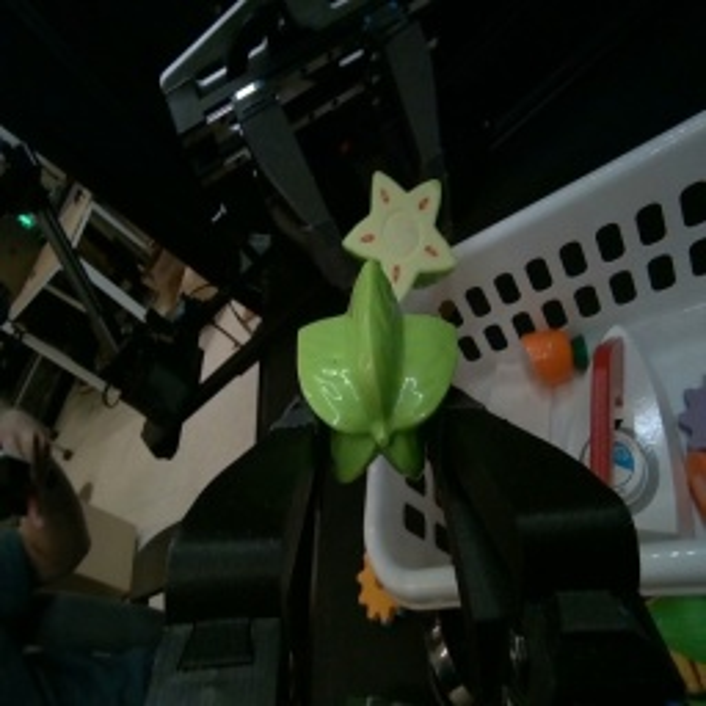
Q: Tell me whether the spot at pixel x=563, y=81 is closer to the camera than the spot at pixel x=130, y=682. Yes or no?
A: yes
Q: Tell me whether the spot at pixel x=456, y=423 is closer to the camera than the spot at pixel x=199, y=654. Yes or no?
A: no
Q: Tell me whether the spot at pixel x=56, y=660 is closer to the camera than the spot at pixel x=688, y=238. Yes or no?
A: no
